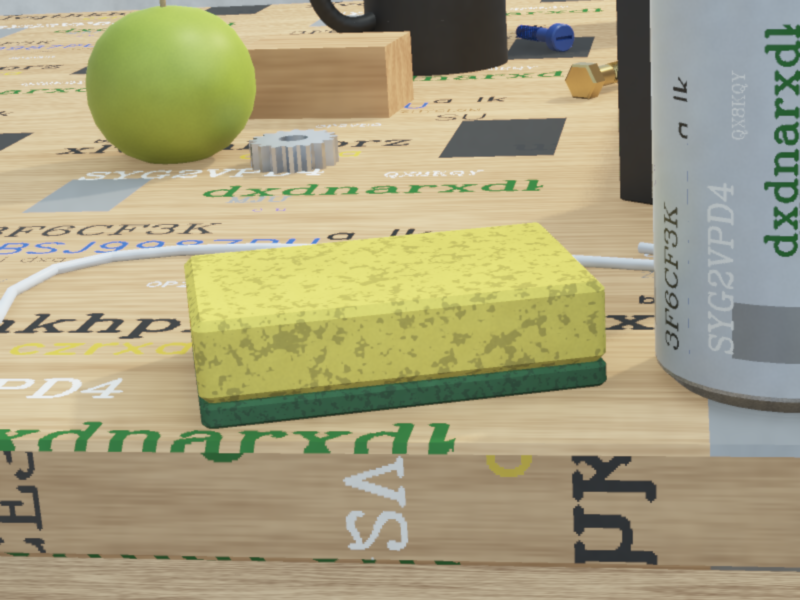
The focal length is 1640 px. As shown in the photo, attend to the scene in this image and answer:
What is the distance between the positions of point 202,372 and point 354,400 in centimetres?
3.6

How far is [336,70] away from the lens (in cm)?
73.4

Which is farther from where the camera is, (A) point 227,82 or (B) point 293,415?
(A) point 227,82

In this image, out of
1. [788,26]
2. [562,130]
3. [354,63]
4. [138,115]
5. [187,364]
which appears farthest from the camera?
[354,63]

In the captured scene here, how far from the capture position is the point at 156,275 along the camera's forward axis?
1.658 feet

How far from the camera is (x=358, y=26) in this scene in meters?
0.843

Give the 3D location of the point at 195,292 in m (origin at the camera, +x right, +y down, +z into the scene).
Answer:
(-0.049, -0.002, 0.393)

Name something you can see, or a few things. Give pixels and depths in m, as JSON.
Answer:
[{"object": "bolt", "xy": [590, 78], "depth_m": 0.744}, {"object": "block", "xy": [332, 75], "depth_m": 0.735}]

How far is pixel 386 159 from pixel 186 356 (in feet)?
0.779

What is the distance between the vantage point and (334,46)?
0.734 metres

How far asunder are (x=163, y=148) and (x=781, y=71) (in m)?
0.347

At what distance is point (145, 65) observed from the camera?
627 millimetres

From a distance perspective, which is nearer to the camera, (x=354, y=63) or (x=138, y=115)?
(x=138, y=115)

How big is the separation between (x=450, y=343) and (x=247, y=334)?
0.047m

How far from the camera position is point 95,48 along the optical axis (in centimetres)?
64.6

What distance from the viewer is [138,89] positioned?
2.060 feet

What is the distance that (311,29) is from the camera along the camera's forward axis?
104.1 cm

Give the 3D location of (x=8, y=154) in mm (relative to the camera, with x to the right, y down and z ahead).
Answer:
(-168, -62, 705)
